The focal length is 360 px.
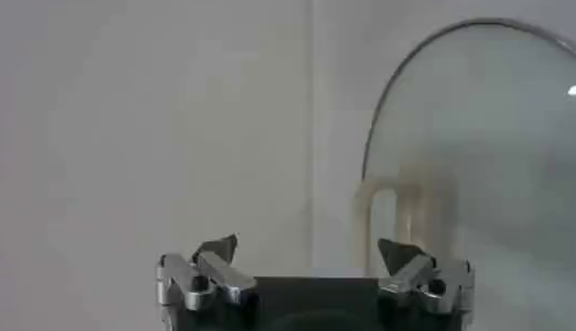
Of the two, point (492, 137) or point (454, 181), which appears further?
point (454, 181)

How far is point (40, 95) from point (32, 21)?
10.7cm

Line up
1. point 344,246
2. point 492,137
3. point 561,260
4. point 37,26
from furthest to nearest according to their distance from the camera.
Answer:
point 37,26 > point 344,246 > point 492,137 > point 561,260

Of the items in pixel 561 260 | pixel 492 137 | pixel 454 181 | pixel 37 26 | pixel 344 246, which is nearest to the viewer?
pixel 561 260

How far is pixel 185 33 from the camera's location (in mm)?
560

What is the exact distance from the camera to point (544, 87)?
6.84 inches

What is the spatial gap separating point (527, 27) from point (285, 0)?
47.0 centimetres

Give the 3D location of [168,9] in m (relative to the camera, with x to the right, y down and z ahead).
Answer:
(-0.185, -0.243, 0.552)

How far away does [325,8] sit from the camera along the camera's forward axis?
514 millimetres

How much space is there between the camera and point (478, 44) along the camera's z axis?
215 mm

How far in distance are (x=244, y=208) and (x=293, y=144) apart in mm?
134

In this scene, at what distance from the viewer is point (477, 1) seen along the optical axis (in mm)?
217

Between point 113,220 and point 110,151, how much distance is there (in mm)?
107

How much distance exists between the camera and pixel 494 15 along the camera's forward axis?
204mm

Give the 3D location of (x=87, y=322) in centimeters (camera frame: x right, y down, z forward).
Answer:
(-31.3, 24.6, 57.0)

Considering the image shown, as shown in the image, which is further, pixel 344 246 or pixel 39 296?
pixel 39 296

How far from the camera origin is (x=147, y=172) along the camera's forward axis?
0.568m

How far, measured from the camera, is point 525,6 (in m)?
0.184

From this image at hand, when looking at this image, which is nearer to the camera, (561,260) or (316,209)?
(561,260)

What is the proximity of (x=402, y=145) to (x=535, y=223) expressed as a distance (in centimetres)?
13.4

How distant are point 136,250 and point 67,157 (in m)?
0.176

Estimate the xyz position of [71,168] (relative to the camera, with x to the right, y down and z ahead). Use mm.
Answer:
(-327, 5, 545)

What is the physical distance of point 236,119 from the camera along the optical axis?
1.930 feet
